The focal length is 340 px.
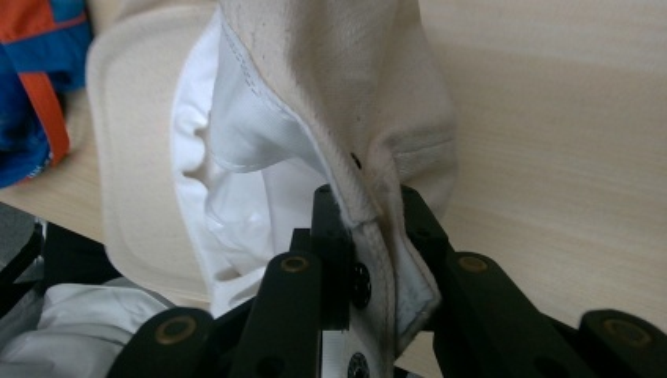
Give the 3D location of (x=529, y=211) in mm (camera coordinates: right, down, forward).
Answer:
(101, 12, 175)

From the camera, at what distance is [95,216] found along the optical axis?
280 millimetres

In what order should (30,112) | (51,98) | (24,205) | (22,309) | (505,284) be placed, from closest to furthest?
1. (505,284)
2. (51,98)
3. (30,112)
4. (24,205)
5. (22,309)

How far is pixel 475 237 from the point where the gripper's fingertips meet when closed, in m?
0.101

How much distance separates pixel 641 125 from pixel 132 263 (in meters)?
0.331

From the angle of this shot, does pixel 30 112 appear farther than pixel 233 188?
Yes

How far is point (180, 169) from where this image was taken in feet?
0.742

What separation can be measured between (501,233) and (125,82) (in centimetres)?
26.1

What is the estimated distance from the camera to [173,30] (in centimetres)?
22.0

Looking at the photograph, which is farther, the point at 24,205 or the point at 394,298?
the point at 24,205

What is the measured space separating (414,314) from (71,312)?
0.418 metres

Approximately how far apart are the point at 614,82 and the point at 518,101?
0.040m

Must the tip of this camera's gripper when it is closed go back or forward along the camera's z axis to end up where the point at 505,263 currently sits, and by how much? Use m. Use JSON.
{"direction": "forward", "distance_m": 0.069}

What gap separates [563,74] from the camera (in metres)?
0.162

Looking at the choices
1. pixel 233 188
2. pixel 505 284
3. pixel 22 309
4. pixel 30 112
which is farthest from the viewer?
pixel 22 309

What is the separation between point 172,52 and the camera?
0.736 feet

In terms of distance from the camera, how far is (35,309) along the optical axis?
39.2cm

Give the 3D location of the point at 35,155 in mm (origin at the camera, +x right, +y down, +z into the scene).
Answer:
(-246, -28, 281)

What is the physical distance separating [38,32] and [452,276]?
29.8 centimetres

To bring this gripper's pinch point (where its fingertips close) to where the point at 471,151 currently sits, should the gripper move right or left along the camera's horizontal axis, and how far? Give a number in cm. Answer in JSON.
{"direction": "right", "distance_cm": 6.4}

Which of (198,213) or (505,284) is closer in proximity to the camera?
(505,284)

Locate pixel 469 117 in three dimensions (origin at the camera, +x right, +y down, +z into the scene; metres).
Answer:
(0.071, -0.037, 0.178)

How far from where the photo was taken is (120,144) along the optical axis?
0.255 m

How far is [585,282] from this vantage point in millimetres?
170

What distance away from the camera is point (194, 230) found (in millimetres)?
230

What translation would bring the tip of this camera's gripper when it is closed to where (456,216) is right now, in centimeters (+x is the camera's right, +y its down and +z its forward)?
(5.9, 0.9, 7.4)

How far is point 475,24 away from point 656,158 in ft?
0.340
